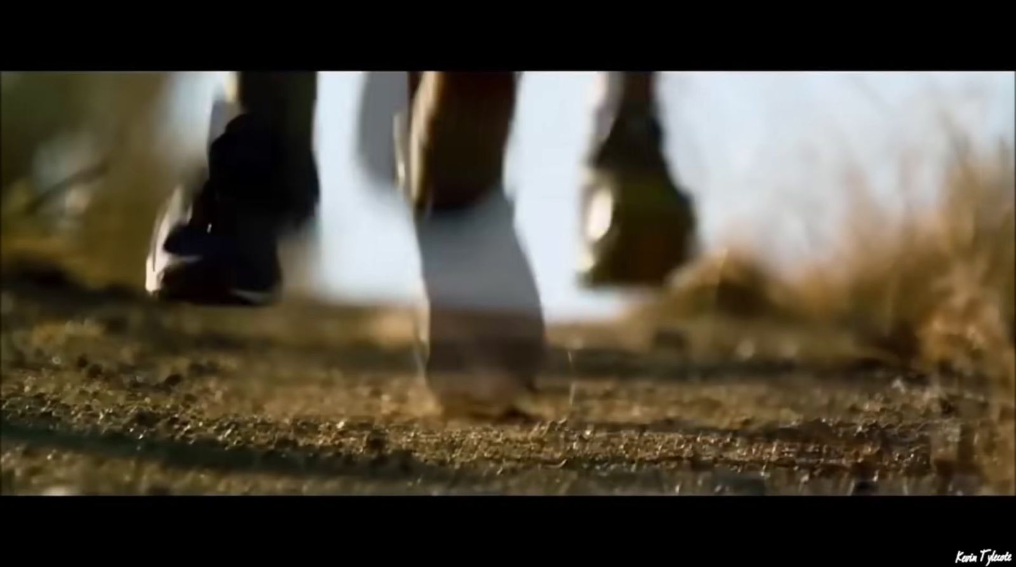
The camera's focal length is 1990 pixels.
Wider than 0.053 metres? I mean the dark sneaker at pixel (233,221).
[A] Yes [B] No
[A]
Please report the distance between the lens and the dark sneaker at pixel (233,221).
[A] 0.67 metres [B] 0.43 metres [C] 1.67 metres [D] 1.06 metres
[C]
